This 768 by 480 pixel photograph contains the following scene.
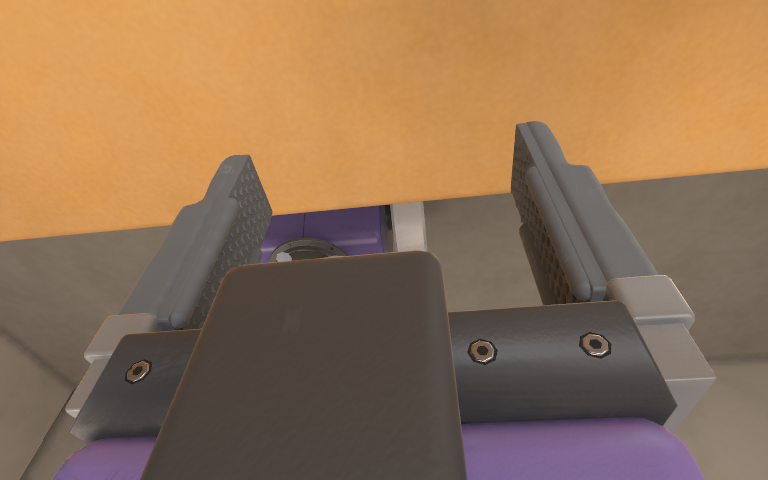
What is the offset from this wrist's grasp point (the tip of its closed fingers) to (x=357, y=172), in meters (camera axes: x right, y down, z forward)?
(-0.021, -0.028, 0.172)

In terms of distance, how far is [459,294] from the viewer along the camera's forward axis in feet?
5.164

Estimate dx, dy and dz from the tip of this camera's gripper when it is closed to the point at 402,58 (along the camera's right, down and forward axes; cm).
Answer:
(1.2, -9.2, 11.2)

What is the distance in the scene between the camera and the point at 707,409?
169.3 centimetres

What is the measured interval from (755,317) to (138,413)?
2189 millimetres

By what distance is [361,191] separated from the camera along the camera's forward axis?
1.118ft

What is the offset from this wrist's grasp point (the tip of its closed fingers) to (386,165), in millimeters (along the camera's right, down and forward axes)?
(2, -32, 167)

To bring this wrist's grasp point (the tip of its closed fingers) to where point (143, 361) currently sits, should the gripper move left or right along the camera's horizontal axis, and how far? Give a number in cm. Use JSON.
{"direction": "left", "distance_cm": 4.4}

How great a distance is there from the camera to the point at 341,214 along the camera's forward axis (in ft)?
3.025

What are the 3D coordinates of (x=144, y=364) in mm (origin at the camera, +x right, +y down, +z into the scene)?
(-43, 23, 75)

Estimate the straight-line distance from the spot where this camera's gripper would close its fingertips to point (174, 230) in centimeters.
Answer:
7.4

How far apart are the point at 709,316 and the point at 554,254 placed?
198.6cm

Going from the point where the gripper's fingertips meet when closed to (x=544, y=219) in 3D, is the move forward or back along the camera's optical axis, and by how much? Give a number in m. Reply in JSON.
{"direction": "back", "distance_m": 0.049}

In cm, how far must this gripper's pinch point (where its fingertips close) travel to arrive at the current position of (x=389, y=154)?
16.5

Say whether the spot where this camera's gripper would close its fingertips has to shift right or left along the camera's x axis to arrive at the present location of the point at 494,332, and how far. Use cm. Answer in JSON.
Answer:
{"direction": "right", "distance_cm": 1.9}

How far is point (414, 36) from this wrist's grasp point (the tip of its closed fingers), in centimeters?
14.6

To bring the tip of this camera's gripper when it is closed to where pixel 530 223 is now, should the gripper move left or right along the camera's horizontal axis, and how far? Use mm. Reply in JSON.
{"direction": "right", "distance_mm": 47}

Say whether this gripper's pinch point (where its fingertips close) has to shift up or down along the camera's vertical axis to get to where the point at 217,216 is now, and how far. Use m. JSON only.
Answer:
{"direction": "down", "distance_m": 0.019}

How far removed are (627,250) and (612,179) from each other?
27.3cm

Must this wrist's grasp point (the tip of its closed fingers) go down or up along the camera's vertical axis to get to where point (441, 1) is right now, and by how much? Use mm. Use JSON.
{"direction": "up", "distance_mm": 116}
